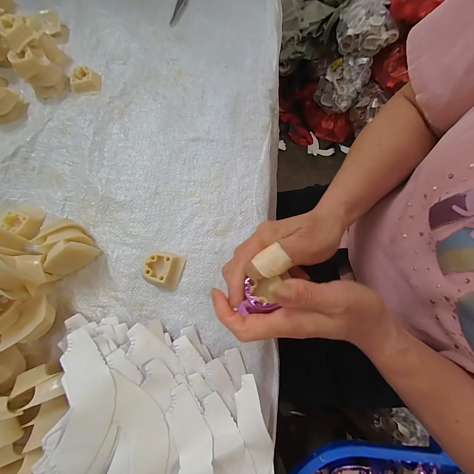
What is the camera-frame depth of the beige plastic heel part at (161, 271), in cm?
26.9
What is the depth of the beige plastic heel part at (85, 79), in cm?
34.2
